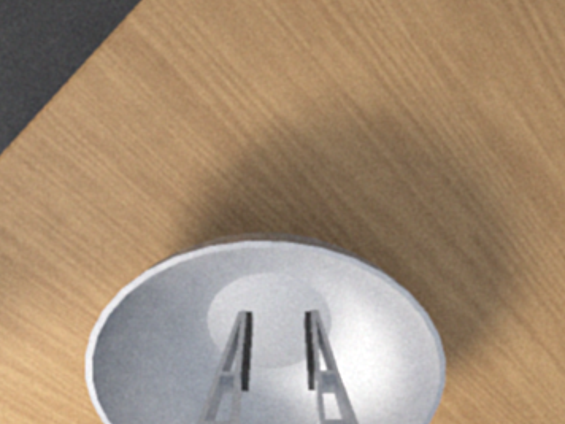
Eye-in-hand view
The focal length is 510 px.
camera depth of the bowl at (189, 332):
12.4 inches
depth at pixel (410, 399):
11.4 inches
estimated depth of pixel (211, 8):
9.1 inches
point-to-point distance the bowl at (189, 332)–pixel (326, 43):
7.4 inches
pixel (316, 140) depth from viewpoint:
10.3 inches
dist pixel (378, 240) to pixel (410, 399):
3.7 inches
